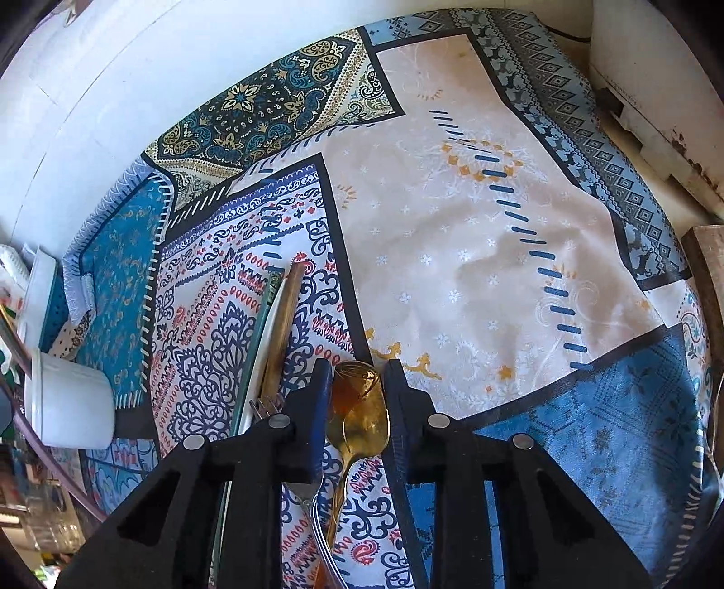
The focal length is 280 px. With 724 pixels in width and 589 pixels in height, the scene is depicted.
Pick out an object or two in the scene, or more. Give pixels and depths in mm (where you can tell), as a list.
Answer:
- fork (312, 512): 110 mm
- loose chopsticks (281, 326): 145 mm
- cup (73, 403)

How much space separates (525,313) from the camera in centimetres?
11.6

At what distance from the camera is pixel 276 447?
0.225 feet

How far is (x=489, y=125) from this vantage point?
161 millimetres

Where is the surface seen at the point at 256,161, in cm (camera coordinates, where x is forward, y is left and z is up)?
(21.0, 8.4, 12.0)

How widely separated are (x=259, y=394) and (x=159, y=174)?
26.3cm

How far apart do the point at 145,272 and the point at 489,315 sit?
0.282 metres

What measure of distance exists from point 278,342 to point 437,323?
0.267ft

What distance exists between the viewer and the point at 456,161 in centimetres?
14.8

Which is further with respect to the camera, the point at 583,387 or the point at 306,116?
the point at 306,116

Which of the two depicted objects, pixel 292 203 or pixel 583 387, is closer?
pixel 583 387

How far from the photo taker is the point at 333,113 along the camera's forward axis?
0.207 metres

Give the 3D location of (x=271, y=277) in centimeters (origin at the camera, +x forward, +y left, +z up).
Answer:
(16.0, 4.9, 1.3)

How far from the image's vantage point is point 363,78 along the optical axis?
188 millimetres

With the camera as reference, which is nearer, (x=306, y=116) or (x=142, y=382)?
(x=142, y=382)

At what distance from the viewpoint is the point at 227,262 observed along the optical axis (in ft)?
0.580

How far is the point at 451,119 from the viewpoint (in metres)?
0.172

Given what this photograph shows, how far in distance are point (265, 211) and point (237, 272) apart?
4.8 centimetres
